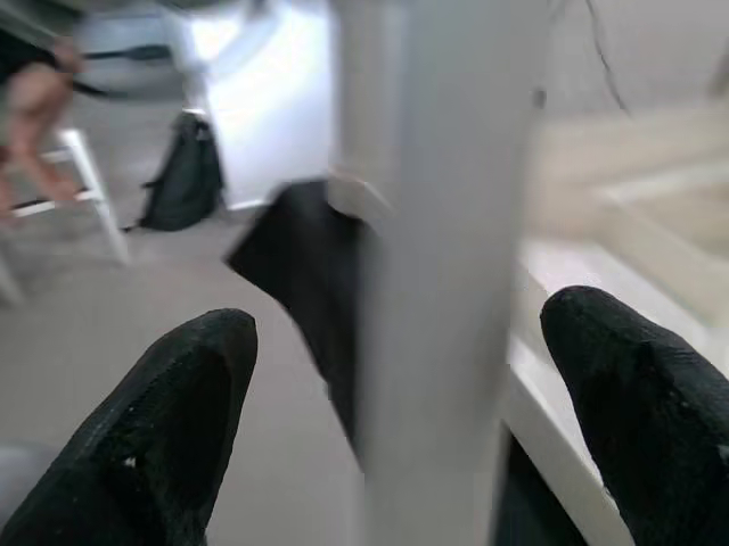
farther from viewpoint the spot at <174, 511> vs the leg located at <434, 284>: leg located at <434, 284>
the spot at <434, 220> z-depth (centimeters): 9
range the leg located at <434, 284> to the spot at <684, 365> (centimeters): 4
